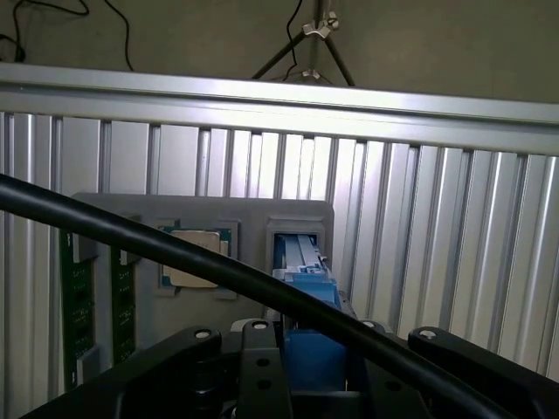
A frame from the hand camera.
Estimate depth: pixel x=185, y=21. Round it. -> Roughly 108 cm
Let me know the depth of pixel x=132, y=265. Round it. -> Roughly 26 cm
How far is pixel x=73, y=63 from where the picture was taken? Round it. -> Roughly 109 cm
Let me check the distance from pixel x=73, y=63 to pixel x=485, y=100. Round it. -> Roughly 124 cm
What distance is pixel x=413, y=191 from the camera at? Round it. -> Roughly 26 cm
